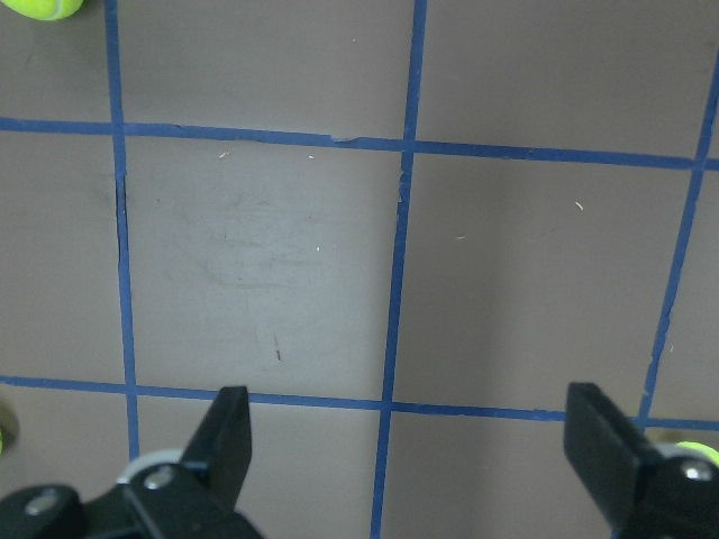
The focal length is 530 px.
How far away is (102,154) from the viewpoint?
43.6 cm

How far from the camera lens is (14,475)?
519mm

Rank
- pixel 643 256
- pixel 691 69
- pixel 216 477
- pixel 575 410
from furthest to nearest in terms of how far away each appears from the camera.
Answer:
pixel 643 256, pixel 691 69, pixel 575 410, pixel 216 477

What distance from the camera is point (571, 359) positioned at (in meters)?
0.478

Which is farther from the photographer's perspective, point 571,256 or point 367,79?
point 571,256

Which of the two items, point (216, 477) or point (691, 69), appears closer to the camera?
point (216, 477)

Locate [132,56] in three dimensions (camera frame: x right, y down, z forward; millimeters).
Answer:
(-188, -168, 416)

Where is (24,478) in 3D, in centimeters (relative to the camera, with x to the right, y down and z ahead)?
(-34.3, 21.0, 52.0)

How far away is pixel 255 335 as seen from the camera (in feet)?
1.563

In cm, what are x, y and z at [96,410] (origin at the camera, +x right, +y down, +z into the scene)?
(-25.9, 13.6, 49.9)

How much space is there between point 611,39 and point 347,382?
36.1cm

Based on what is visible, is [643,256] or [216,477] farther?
[643,256]

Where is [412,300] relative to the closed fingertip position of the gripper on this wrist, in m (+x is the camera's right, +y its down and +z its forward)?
(0.028, -0.010, 0.306)

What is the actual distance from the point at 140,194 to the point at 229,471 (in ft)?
1.230

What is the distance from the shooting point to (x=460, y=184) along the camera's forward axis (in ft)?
1.439

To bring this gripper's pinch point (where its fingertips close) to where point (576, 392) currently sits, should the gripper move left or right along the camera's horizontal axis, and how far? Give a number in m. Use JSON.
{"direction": "right", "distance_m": 0.043}

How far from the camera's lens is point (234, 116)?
427 millimetres

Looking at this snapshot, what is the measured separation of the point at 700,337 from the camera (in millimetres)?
470

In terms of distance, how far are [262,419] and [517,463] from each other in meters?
0.248

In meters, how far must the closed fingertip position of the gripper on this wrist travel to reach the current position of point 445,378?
0.337

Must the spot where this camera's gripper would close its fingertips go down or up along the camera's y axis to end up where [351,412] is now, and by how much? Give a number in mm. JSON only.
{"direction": "down", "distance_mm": 98}

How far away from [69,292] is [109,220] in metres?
0.079

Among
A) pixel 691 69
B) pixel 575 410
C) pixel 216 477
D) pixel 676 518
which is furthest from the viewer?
pixel 691 69

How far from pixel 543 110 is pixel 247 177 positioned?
0.247 metres

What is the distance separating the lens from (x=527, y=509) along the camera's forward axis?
1.704ft

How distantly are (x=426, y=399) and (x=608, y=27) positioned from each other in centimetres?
34.6

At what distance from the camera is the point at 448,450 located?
0.504 m
